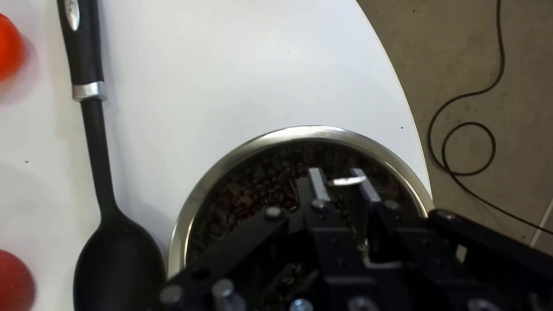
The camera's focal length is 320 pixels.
[request] Is it the case that the spoon at x=348, y=182 is closer to the camera than the silver bowl at x=310, y=134?
A) No
B) Yes
[reply] B) Yes
[request] How far is the surface at x=152, y=193 away from the spoon at x=348, y=182?
A) 5 inches
B) 8 inches
[reply] B) 8 inches
[request] Less than 20 inches from the camera: is that where the surface at x=152, y=193 is?
A) Yes
B) No
[reply] A) Yes
[request] Does the surface at x=538, y=248 appear closer to the camera than the surface at x=185, y=296 in this picture?
A) Yes
B) No
[reply] B) No
[request] Tell me how far into the scene the surface at x=80, y=291 sits, measured from the camera.
A) 10 inches
B) 18 inches
[reply] A) 10 inches
[request] I'm trying to tell which is farther from the camera, the surface at x=459, y=202 or the surface at x=126, y=197.
A) the surface at x=126, y=197
B) the surface at x=459, y=202
[reply] B) the surface at x=459, y=202
[request] Measure the surface at x=155, y=55 to the silver bowl at x=310, y=134, straight line. Round it.
[reply] 6 inches
[request] Guess how far the surface at x=155, y=55 is from the lens.
A) 11 inches
B) 16 inches
[reply] A) 11 inches
